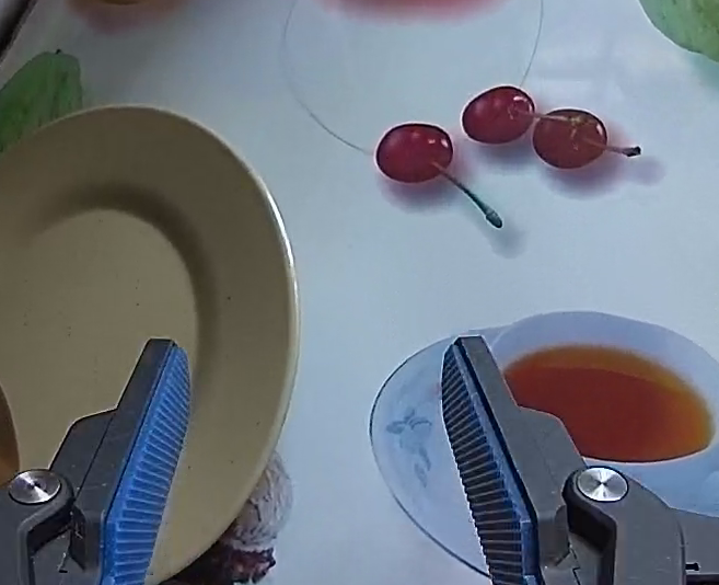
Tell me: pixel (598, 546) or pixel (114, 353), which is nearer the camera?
pixel (598, 546)
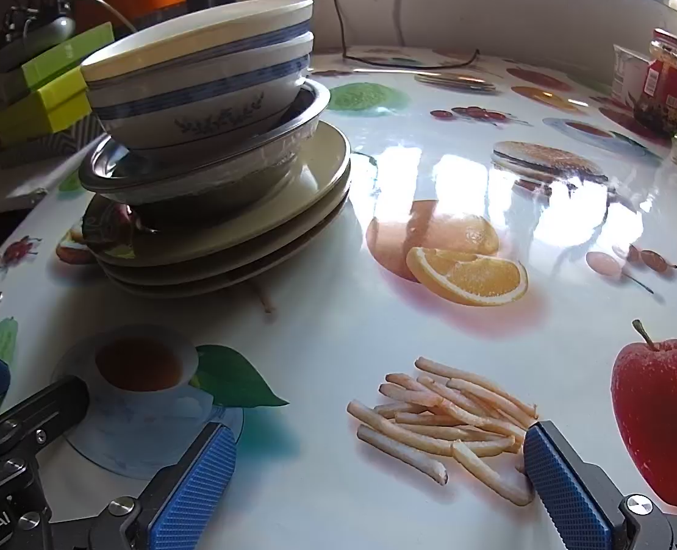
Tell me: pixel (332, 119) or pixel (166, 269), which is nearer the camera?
pixel (166, 269)
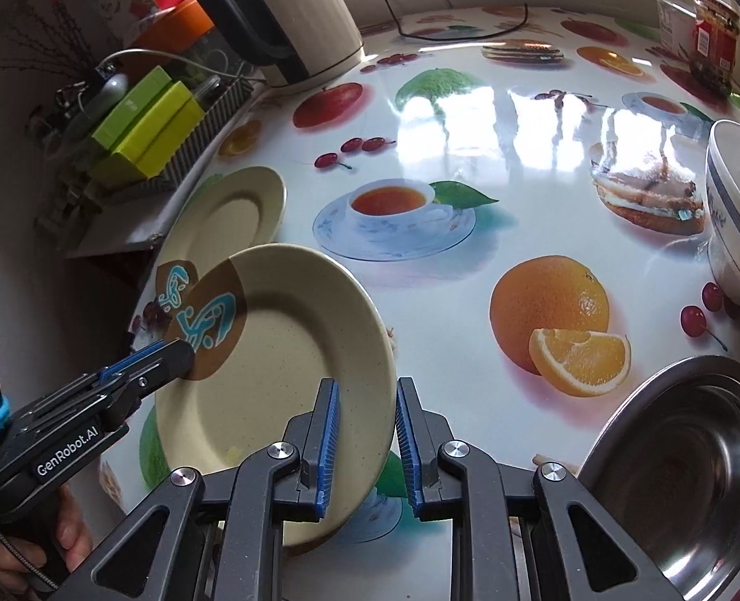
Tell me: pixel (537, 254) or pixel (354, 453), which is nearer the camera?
pixel (354, 453)
